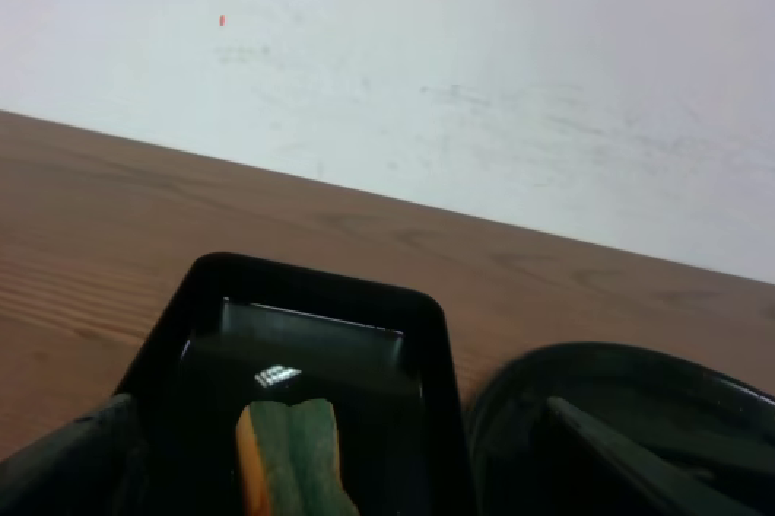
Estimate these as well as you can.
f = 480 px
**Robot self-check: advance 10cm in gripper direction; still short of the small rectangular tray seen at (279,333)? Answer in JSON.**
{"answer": true}

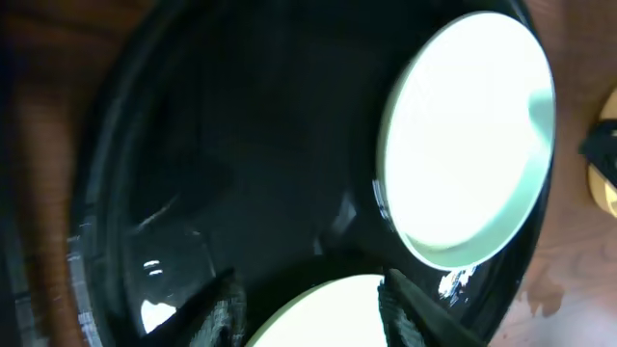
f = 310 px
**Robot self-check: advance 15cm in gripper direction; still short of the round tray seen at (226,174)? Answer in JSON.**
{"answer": false}

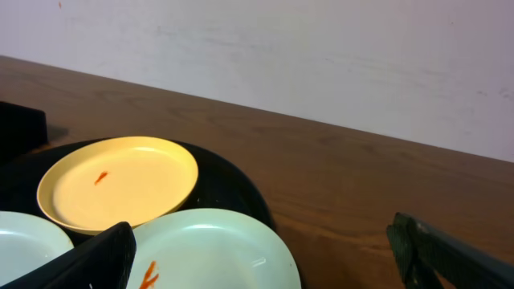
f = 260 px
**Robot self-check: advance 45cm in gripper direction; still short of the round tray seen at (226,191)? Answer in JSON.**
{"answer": false}

